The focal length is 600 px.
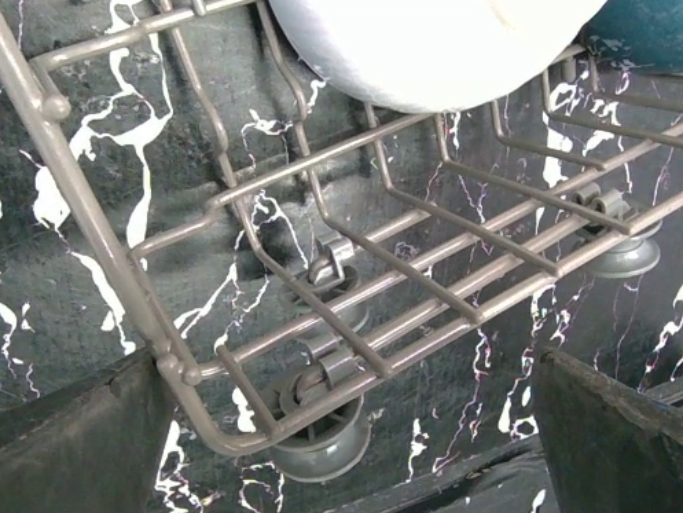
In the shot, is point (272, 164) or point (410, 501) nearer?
point (272, 164)

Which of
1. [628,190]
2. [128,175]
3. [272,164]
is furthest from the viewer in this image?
[628,190]

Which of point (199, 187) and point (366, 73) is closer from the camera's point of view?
point (366, 73)

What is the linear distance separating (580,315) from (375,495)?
0.522 ft

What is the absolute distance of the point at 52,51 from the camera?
17.8 centimetres

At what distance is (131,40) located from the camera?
186 mm

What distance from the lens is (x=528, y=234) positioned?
299mm

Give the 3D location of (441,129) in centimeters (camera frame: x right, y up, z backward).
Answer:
(4.2, 5.2, -24.9)

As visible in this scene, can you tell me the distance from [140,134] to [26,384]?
97 millimetres

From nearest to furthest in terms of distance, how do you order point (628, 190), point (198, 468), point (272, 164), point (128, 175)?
point (128, 175) < point (272, 164) < point (198, 468) < point (628, 190)

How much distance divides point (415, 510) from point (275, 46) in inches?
10.93

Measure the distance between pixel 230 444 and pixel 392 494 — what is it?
0.224 m

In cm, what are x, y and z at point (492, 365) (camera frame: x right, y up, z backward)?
(8.4, -6.1, -32.6)

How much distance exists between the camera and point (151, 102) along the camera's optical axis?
0.642ft

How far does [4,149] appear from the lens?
0.182m

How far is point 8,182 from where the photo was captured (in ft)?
0.608

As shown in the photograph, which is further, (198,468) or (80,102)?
(198,468)

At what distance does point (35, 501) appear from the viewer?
8.5 centimetres

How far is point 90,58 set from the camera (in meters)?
0.183

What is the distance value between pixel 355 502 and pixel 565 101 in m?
0.234

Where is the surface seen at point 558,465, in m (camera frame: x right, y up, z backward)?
(0.047, -0.045, -0.125)

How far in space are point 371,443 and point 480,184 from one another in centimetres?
14.1

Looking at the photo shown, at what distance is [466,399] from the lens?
1.069 feet
